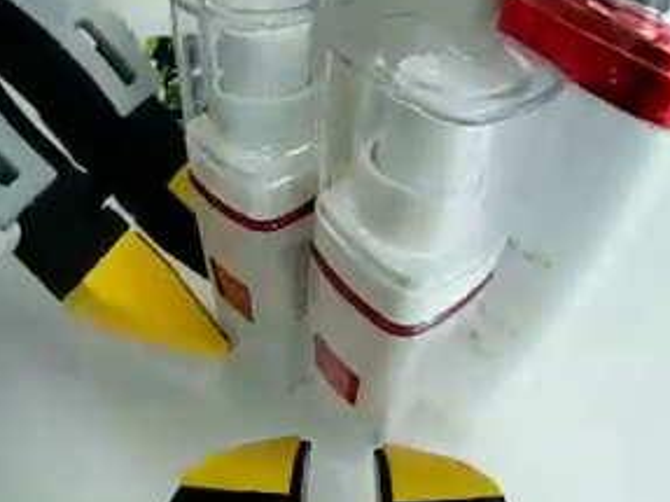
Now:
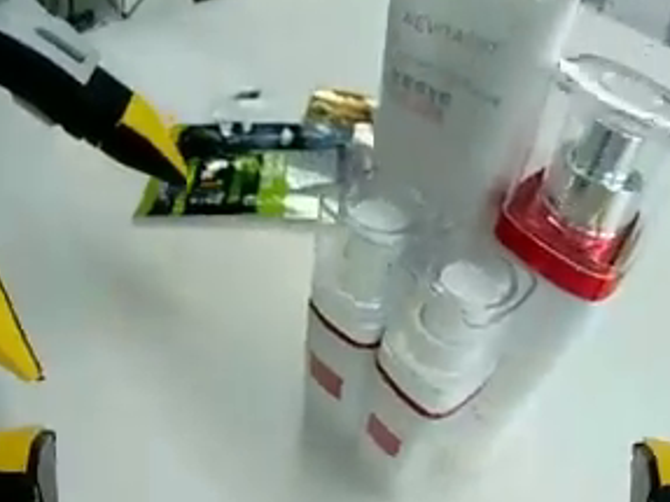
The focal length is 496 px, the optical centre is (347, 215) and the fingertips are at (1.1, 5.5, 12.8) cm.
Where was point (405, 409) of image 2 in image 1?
[360, 322]
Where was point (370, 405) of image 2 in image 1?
[310, 322]
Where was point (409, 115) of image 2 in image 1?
out of view
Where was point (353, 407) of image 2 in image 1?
[278, 335]
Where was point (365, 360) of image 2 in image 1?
[288, 248]
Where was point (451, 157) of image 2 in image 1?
out of view
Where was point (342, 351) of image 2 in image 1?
[243, 242]
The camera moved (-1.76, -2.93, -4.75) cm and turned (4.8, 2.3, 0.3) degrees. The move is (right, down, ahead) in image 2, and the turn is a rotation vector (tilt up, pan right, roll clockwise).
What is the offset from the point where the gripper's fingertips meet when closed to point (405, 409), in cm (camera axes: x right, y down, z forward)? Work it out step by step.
Match in image 1: (360, 322)
Lens distortion: small
With the camera's turn undone = (360, 322) rotated by (-4.8, -2.3, -0.3) degrees = (341, 366)
Parallax in x = 341 - 405 = -64 px
Pixels from centre = 341 - 347 = -6 px
Depth = (focal length * move right - pixels from centre * move ahead) / parallax = (496 * (-1.76) - (-6) * (-4.75)) / (-64) = (-872.96 - 28.5) / (-64) = -901.46 / (-64) = 14.1 cm
Right of the camera ~ 1.7 cm
Down from the camera ~ 5.9 cm
Offset = (right, down, depth) - fingertips = (1.7, 5.9, 14.1) - (1.1, 5.5, 12.8) = (0.6, 0.4, 1.3) cm
Between the fingers? maybe
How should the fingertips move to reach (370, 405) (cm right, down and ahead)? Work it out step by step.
Match in image 1: (310, 322)
Lens distortion: small
With the camera's turn undone = (310, 322) rotated by (-4.8, -2.3, -0.3) degrees = (290, 367)
Parallax in x = 290 - 370 = -80 px
Pixels from centre = 290 - 347 = -57 px
Depth = (focal length * move right - pixels from centre * move ahead) / parallax = (496 * (-1.76) - (-57) * (-4.75)) / (-80) = (-872.96 - 270.75) / (-80) = -1143.71 / (-80) = 14.3 cm
Right of the camera ~ 0.7 cm
Down from the camera ~ 5.7 cm
Offset = (right, down, depth) - fingertips = (0.7, 5.7, 14.3) - (1.1, 5.5, 12.8) = (-0.4, 0.2, 1.5) cm
Between the fingers? maybe
